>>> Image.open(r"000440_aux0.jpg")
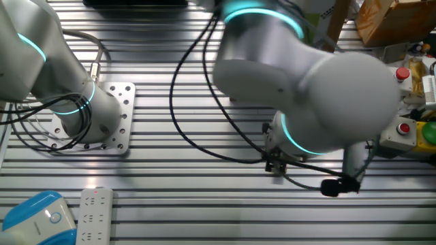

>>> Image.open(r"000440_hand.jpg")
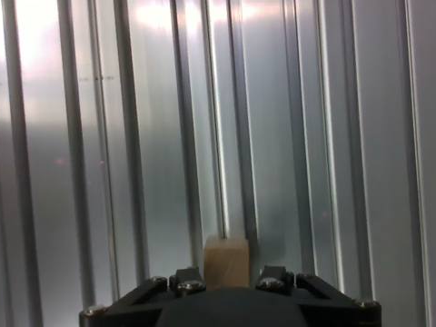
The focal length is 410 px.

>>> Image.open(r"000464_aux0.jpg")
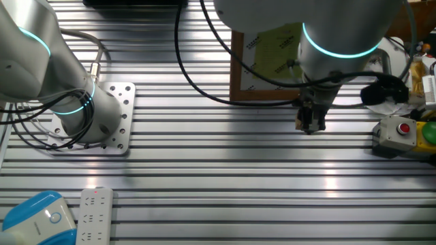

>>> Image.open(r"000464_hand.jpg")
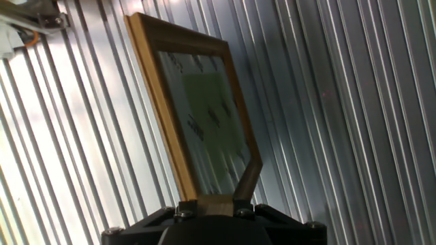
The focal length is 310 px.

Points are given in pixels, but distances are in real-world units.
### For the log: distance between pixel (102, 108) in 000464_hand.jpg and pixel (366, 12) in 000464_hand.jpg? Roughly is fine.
~55cm

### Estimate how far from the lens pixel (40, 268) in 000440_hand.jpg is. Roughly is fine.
It's about 31cm away.

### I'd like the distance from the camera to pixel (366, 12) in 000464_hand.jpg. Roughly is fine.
Roughly 61cm from the viewpoint.

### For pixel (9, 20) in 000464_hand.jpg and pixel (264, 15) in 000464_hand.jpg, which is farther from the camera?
That's pixel (264, 15) in 000464_hand.jpg.

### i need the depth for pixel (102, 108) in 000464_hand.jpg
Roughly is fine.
About 59cm from the camera.

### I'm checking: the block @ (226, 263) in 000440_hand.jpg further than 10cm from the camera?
yes

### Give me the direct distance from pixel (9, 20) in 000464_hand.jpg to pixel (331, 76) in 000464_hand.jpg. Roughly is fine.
About 56cm, straight-line.

